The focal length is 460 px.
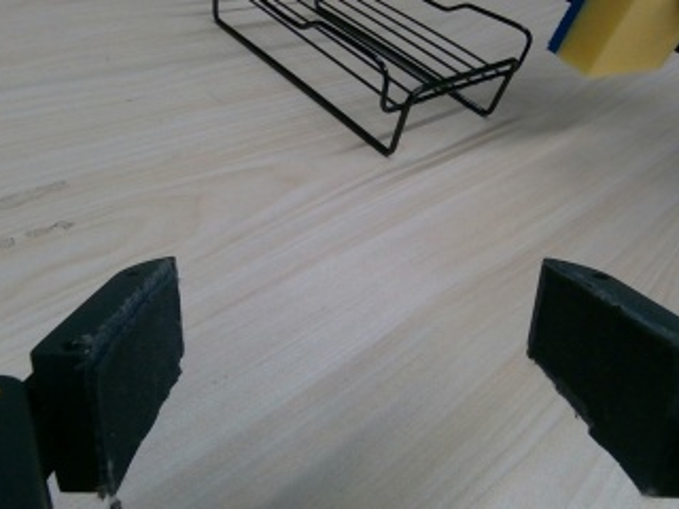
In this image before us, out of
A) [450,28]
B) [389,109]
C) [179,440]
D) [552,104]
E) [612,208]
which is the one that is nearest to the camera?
[179,440]

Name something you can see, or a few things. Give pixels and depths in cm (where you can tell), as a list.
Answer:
- rack (376, 54)
- sponge (618, 32): 24.8 cm

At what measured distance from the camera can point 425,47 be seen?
0.405 m

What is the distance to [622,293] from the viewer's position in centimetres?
8.3

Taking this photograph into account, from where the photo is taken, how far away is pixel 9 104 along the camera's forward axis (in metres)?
0.243

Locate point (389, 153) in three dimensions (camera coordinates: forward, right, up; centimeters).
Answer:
(28.1, 3.0, 6.1)

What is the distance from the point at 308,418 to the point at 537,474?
8.5cm

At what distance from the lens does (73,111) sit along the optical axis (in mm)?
250

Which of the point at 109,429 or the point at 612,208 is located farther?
the point at 612,208

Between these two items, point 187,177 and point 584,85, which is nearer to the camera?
point 187,177

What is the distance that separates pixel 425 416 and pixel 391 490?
0.102ft

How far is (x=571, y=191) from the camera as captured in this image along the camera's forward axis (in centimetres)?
29.8

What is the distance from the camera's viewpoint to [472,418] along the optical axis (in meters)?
0.178

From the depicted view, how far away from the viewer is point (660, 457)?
0.234 ft

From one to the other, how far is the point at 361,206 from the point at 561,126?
0.667ft

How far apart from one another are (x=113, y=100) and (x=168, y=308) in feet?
0.736

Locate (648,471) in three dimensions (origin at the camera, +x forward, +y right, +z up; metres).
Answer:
(0.073, 0.048, -0.034)

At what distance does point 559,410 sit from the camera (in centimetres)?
18.9
